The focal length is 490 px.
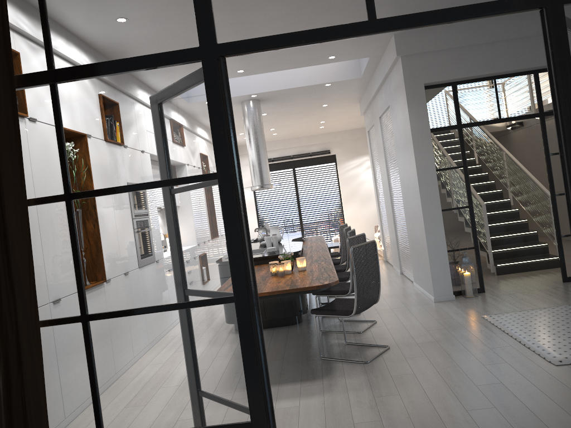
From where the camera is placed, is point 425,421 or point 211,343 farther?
point 425,421

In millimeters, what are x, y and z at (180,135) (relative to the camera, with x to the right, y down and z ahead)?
(-434, -271, 2050)

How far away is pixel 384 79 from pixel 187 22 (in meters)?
5.69

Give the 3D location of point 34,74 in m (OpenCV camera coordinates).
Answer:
(-1.05, -0.53, 2.07)

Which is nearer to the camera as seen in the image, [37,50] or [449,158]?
[37,50]

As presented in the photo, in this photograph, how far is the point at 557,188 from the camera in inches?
245

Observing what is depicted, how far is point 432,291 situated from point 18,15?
536cm

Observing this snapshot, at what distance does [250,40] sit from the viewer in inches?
79.7

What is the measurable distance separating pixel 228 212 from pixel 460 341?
3.30 meters

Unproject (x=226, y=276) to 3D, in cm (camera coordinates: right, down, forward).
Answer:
(-24, 31, 204)

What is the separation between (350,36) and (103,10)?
103 cm

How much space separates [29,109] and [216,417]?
1508 mm

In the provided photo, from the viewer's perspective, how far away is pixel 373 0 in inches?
78.8

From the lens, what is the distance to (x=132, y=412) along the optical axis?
2063 millimetres

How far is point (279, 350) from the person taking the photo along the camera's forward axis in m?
4.98

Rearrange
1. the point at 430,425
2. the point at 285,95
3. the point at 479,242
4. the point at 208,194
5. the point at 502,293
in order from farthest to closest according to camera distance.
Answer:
the point at 285,95
the point at 479,242
the point at 502,293
the point at 430,425
the point at 208,194

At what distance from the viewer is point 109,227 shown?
2065mm

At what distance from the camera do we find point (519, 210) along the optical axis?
461 inches

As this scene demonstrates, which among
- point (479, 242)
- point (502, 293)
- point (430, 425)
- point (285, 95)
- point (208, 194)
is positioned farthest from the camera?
point (285, 95)

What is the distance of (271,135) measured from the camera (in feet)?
44.1

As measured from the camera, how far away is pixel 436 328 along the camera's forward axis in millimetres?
5001

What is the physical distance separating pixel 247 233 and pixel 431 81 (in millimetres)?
4811

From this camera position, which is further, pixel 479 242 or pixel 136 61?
pixel 479 242
